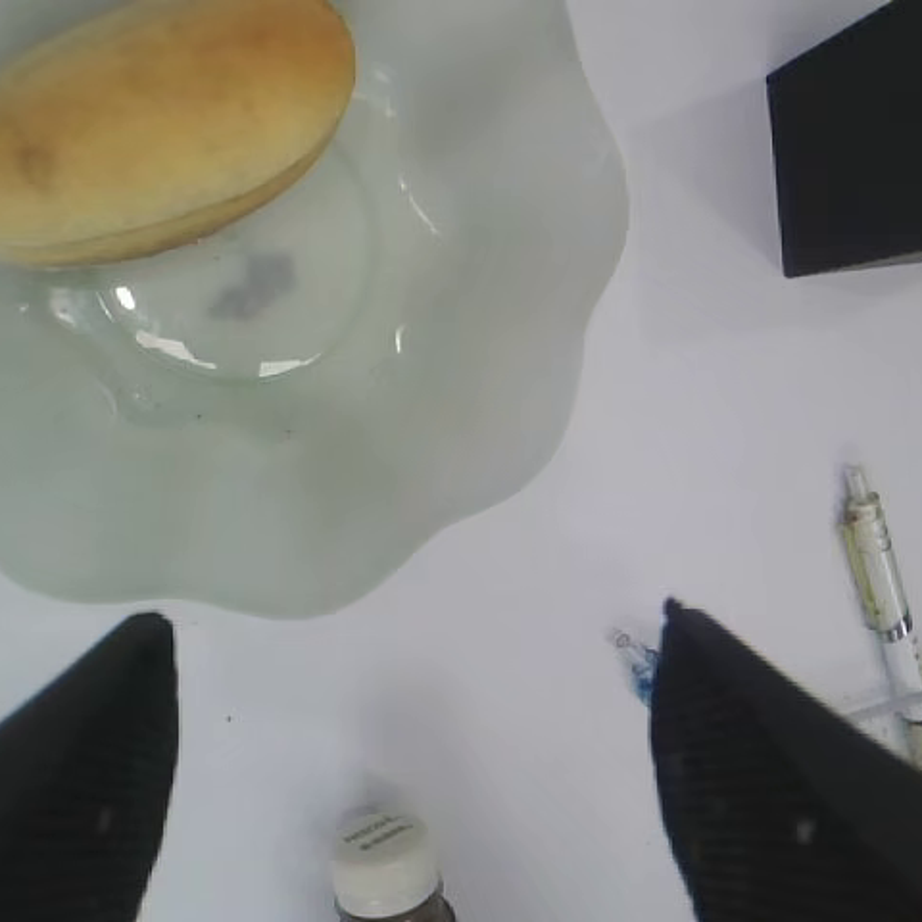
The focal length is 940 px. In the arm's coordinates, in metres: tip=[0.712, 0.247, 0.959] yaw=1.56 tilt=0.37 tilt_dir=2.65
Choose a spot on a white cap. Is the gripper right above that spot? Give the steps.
White cap: at (387, 874)
Where the gripper would land: (312, 506)
Offset right in the picture ≈ 0.020 m
Offset up in the picture ≈ -0.105 m
Picture right, in the arm's axes = (cos(yaw), sin(yaw)) = (cos(1.56), sin(1.56)) = (0.011, 1.000)
Picture up, in the arm's axes = (-sin(yaw), cos(yaw)) = (-1.000, 0.011)
Move = offset right × picture right + offset up × picture up = 0.020 × (0.011, 1.000) + (-0.105) × (-1.000, 0.011) = (0.105, 0.019) m
New position = tip + move = (0.712, 0.247) + (0.105, 0.019) = (0.817, 0.266) m
Distance to move = √(0.105² + 0.019²) = 0.107 m
Lined up (within 0.02 m)? 0.107 ≥ 0.02, so no
